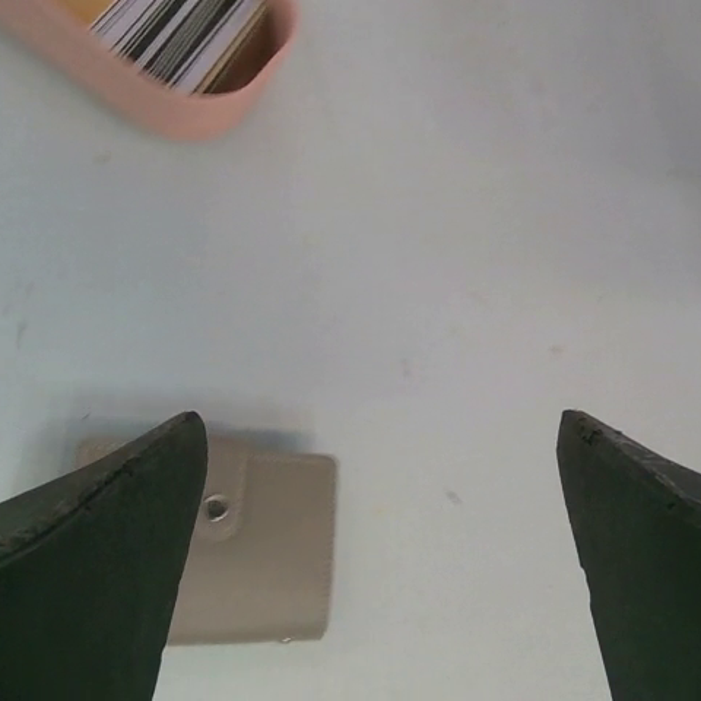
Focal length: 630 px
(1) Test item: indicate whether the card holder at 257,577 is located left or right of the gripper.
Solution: left
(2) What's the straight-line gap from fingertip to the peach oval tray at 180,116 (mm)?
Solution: 201 mm
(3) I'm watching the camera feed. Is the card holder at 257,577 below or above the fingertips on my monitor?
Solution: below
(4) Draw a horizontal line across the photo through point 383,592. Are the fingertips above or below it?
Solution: above
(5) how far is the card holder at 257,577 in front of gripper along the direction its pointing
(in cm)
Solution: 0.8 cm
